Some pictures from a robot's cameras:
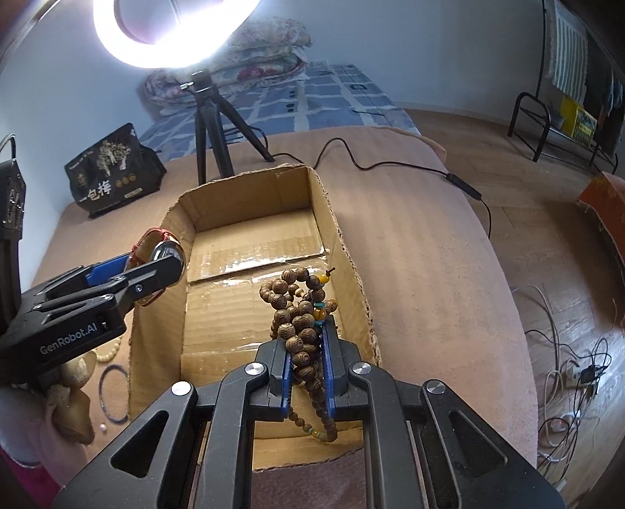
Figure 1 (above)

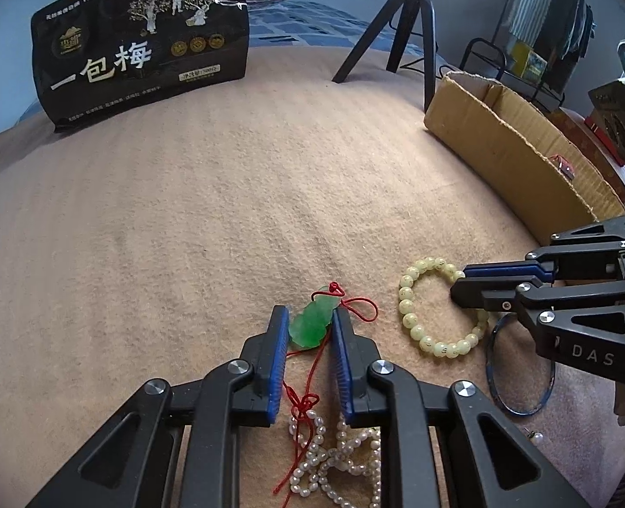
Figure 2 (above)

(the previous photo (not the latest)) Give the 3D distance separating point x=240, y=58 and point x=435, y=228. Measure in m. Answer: 0.986 m
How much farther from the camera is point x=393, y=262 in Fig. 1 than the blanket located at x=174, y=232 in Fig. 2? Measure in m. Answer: 0.095 m
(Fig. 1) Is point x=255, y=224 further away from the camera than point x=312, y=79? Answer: nope
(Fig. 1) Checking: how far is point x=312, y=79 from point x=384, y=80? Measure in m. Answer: 0.671 m
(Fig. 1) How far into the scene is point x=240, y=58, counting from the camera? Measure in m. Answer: 0.688 m
